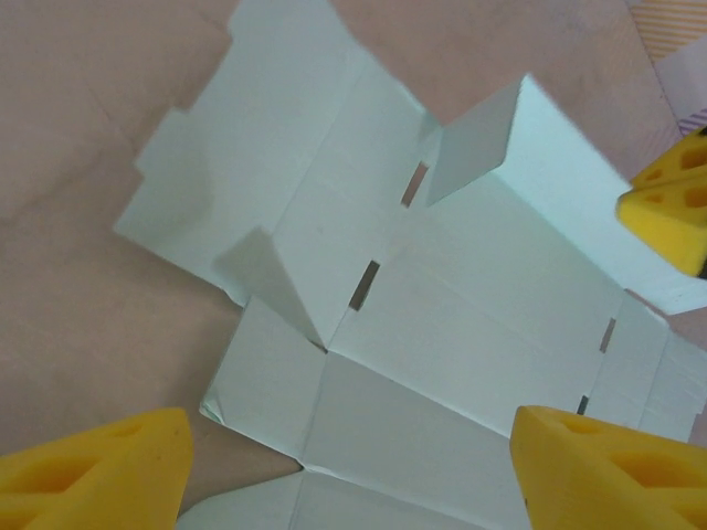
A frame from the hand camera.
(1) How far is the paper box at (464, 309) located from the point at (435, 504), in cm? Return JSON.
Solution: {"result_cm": 8.3}
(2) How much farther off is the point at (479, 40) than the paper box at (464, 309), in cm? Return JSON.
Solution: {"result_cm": 8.8}
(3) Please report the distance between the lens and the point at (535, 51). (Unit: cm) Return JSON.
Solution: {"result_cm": 33.9}
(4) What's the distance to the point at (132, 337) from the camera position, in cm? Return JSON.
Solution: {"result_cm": 12.1}
